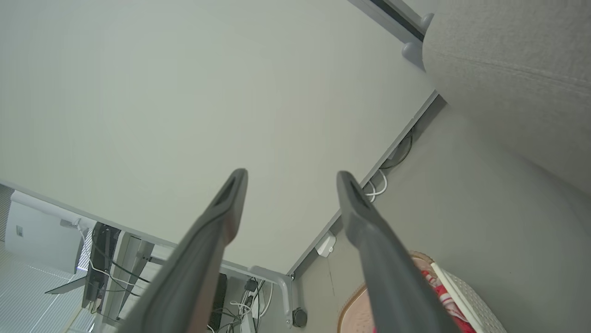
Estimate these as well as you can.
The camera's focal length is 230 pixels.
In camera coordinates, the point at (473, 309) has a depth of 293 mm.
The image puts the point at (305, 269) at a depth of 1003 mm.
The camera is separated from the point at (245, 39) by 552 mm.
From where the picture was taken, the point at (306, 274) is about 980 mm away.
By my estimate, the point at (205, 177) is 723 mm from the camera.
